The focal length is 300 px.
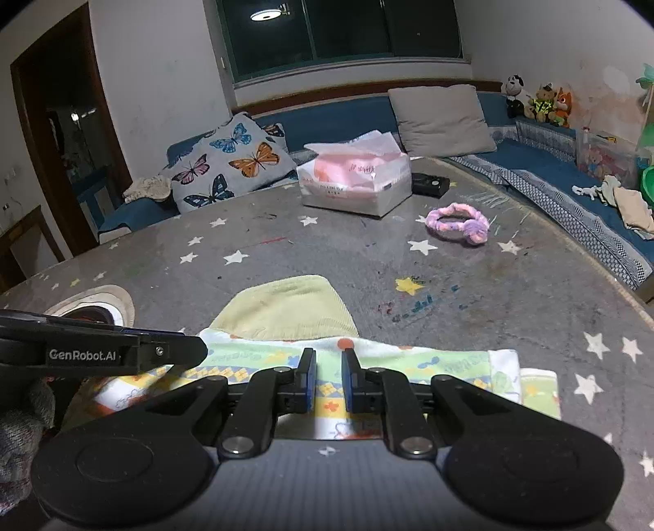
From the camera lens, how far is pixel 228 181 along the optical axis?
4.400ft

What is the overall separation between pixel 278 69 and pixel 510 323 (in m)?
2.549

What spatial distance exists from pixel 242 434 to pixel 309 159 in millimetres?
1733

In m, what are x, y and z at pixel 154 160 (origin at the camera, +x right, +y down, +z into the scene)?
(-1.141, -0.806, 1.662)

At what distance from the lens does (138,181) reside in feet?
4.556

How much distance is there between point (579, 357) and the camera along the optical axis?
14.5 cm

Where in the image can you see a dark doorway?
(53,143)

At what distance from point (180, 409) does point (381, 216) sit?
30.4cm

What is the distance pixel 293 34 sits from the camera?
6.067 feet

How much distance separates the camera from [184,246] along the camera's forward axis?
0.377 m

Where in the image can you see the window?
[269,16]

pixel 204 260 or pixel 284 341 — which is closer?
pixel 284 341

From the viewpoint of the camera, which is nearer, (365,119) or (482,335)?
(482,335)

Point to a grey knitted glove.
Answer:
(20,449)

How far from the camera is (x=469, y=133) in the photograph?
59.24 inches

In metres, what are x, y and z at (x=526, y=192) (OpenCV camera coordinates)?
(0.854, -0.383, 1.060)

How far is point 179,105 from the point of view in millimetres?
1504

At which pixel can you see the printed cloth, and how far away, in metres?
[536, 387], 0.127 metres

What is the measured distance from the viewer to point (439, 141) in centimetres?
152.4

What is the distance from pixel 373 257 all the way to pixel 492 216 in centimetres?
15.3

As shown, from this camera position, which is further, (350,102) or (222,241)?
(350,102)
